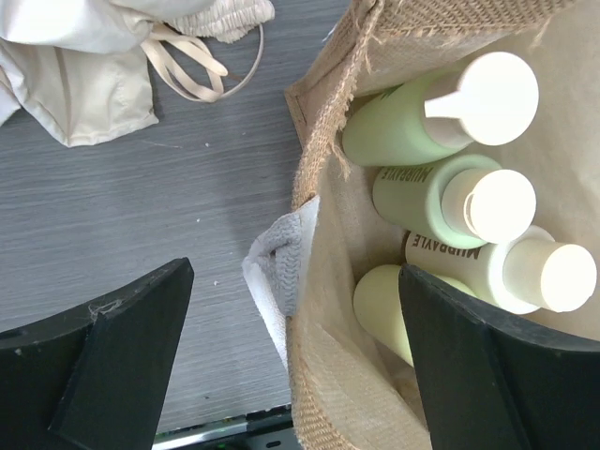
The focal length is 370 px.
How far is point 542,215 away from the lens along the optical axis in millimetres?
258

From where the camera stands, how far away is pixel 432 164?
271 mm

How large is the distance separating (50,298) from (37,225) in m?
0.07

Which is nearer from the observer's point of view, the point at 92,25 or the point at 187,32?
the point at 92,25

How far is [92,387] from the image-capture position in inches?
3.12

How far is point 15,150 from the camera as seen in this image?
328 millimetres

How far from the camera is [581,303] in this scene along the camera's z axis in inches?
9.46

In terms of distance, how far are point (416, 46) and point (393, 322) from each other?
0.706ft

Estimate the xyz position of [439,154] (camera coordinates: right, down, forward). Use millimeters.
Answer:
(93, -49, 246)

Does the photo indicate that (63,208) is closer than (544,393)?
No

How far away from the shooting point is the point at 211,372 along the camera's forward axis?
1.267 ft

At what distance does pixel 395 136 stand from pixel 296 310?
174 millimetres

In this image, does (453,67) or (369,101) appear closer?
(453,67)

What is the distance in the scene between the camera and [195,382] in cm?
38.5

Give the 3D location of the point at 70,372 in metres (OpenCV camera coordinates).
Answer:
(-0.045, 0.029, 0.072)

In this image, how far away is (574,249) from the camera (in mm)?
234

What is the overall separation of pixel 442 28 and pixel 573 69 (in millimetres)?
112

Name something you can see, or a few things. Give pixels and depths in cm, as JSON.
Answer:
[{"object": "green pump bottle", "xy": [403, 131], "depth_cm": 24.6}, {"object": "table", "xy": [103, 216], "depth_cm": 34.8}, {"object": "beige bottle", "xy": [478, 267], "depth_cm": 26.7}]
